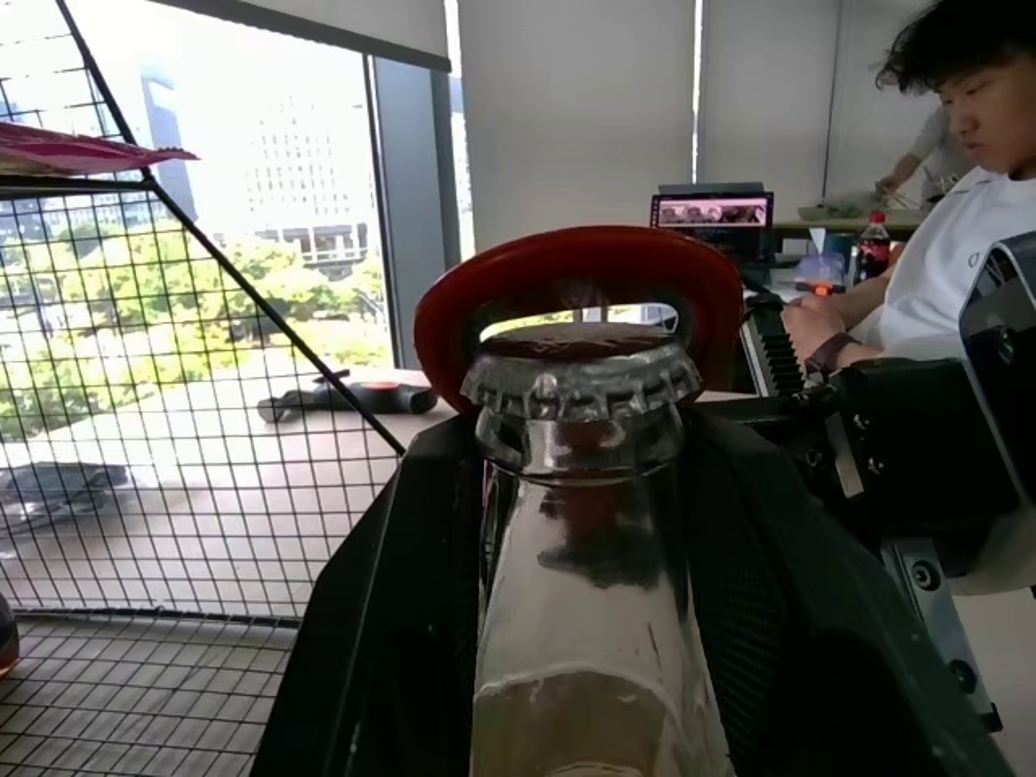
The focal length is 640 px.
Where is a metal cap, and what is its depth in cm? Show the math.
Position in the image: (552, 371)
Opposite edges: (468, 372), (698, 372)
Size in pixels = 698 - 468 = 230 px
True size ≈ 3.0 cm
Distance from the camera = focal length × true size / size in pixels = 640 × 3.0 / 230 = 8.3 cm
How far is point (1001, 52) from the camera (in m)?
0.837
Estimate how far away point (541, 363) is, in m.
0.079
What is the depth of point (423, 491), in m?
0.078
